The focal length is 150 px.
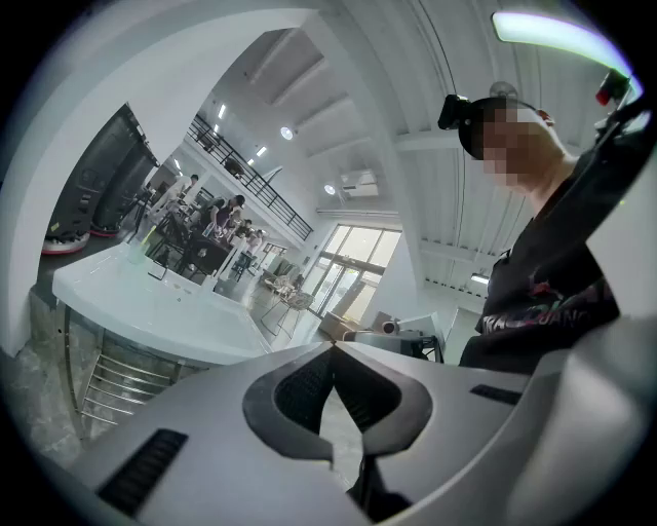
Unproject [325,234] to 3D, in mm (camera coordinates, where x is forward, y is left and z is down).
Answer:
(6939, 221, -1306)

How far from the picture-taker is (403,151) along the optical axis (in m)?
1.407

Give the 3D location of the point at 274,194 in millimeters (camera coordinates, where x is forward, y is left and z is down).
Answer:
(6001, 2365, -2901)

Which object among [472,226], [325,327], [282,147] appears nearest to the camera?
[472,226]

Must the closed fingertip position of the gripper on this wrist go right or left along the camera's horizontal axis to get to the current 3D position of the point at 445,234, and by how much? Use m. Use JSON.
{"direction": "right", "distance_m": 1.889}

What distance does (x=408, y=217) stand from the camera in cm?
206.0

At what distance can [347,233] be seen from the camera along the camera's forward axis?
268.86 inches

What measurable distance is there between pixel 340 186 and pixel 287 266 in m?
4.140

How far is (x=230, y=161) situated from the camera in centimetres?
469.8

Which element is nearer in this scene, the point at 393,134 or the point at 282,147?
the point at 393,134

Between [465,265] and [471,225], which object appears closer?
[471,225]

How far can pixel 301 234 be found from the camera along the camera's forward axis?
7129 mm

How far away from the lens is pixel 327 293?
581.1 centimetres

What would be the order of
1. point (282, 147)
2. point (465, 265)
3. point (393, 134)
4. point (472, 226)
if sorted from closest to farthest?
point (393, 134), point (472, 226), point (465, 265), point (282, 147)

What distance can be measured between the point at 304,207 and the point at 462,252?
6.465 metres

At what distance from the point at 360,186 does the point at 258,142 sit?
488.5 cm

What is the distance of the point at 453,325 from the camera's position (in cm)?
317.2

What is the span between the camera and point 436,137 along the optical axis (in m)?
0.992

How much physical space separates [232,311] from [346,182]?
5.918m

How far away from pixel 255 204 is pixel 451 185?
6.097 m

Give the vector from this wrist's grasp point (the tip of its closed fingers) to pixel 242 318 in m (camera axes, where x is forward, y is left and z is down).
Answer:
(0.566, 0.439, 0.219)

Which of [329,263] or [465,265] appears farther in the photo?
[329,263]

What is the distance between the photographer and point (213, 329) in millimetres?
483

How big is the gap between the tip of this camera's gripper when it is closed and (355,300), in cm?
506.5

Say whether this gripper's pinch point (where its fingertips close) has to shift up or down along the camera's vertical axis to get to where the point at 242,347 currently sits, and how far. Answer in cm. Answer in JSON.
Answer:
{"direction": "down", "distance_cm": 26.2}

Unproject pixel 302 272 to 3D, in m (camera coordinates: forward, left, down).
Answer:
(6.539, 1.218, 0.397)

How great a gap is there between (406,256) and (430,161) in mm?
3676
